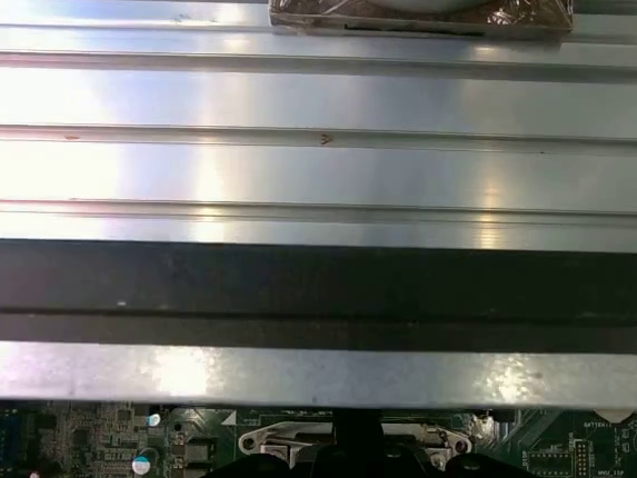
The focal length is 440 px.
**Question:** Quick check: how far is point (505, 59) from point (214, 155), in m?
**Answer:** 0.165 metres.

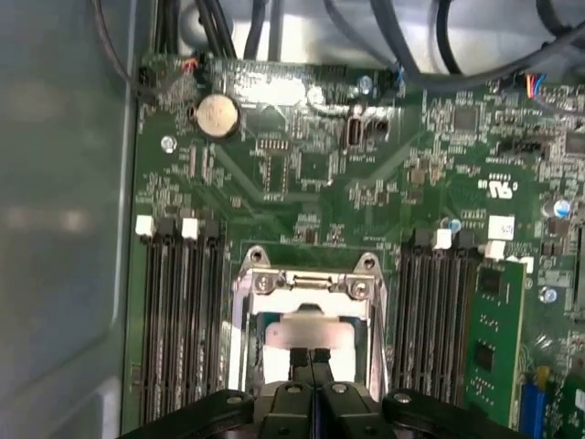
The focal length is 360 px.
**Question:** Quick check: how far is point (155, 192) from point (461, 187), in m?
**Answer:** 0.151 metres.

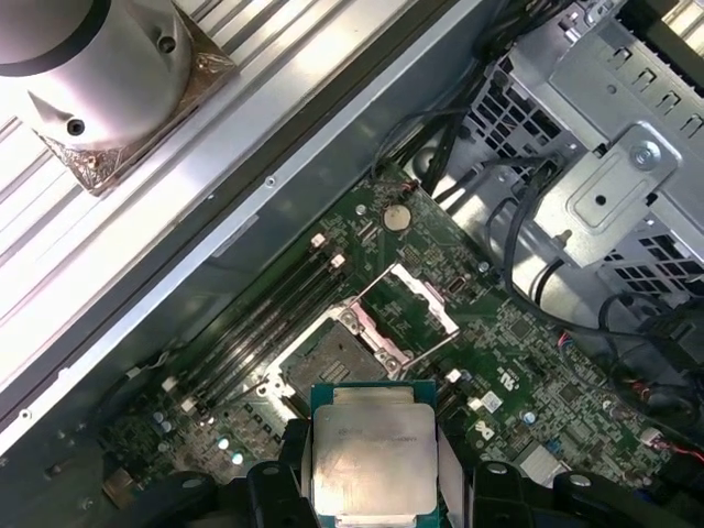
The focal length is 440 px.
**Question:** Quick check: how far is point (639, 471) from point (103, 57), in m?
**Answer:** 0.466 metres.

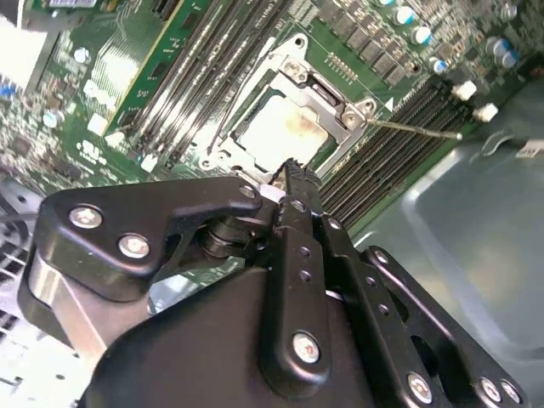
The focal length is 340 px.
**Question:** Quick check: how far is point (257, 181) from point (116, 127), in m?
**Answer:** 0.090 metres.

